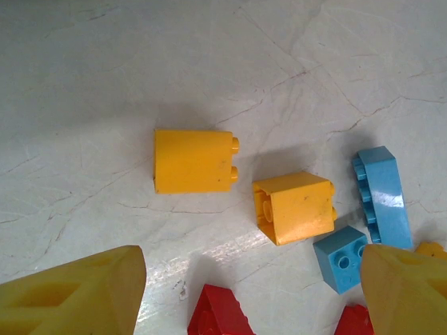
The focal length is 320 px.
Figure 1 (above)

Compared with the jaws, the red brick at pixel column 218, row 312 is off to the left.
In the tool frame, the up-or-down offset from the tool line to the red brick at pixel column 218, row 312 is 3.4 inches down.
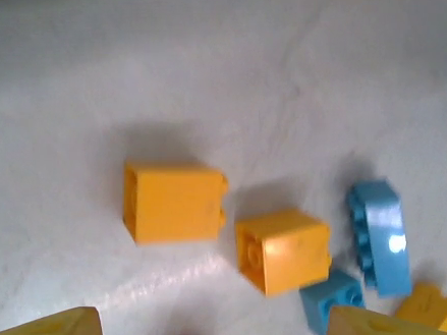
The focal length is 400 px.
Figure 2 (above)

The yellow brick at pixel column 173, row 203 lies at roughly 6.8 inches from the camera.
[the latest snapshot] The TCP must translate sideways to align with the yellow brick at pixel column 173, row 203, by 0.6 inches to the left.
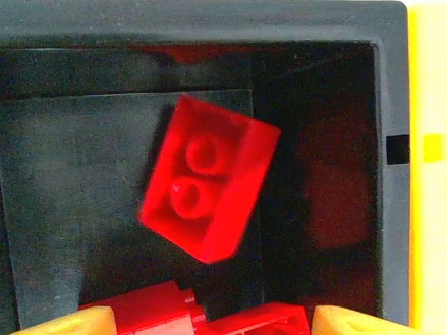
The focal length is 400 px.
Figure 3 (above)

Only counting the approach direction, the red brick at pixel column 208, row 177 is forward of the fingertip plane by 2.3 inches.
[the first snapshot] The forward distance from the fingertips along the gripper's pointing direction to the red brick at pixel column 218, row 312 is 1.8 inches.
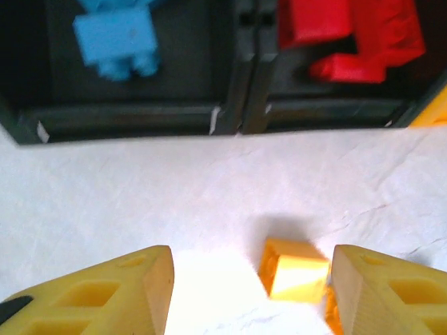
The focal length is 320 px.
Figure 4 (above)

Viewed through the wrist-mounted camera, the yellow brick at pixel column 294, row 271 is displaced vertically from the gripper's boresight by 3.8 inches down.
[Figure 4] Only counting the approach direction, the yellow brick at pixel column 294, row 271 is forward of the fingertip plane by 3.3 inches.
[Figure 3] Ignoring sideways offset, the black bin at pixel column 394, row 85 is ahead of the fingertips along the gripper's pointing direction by 1.0 inches.
